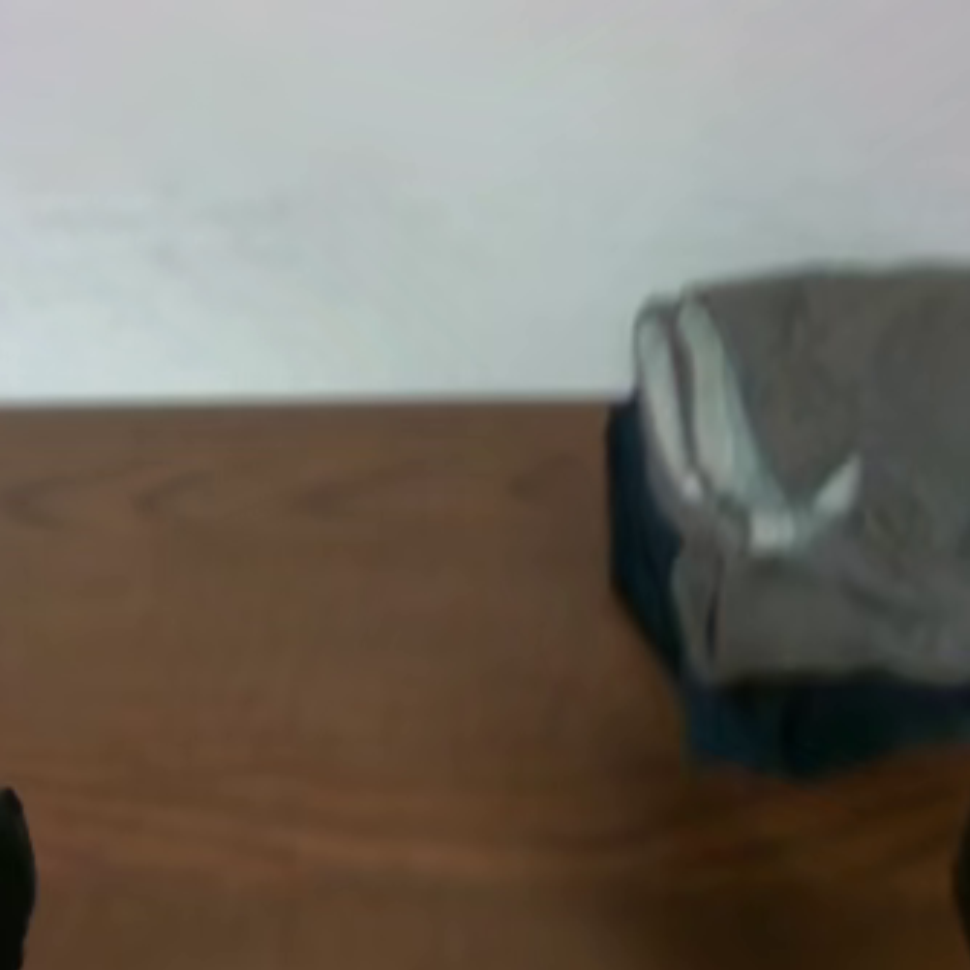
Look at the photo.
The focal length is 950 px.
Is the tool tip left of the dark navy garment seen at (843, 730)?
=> Yes.
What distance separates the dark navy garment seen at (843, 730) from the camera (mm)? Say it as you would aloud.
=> Four hundred eighteen millimetres.
